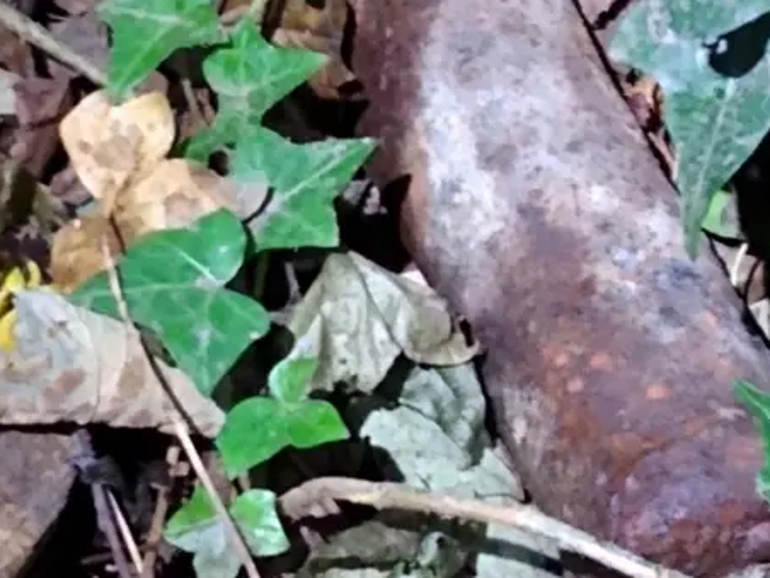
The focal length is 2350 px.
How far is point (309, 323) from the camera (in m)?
0.741
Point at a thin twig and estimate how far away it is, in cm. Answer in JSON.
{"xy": [522, 522], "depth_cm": 68.7}
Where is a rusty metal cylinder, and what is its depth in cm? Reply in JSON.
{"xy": [566, 270], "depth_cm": 71.7}
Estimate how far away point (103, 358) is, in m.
0.737
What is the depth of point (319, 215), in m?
0.731
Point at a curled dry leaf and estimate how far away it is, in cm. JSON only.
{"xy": [128, 181], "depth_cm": 76.8}
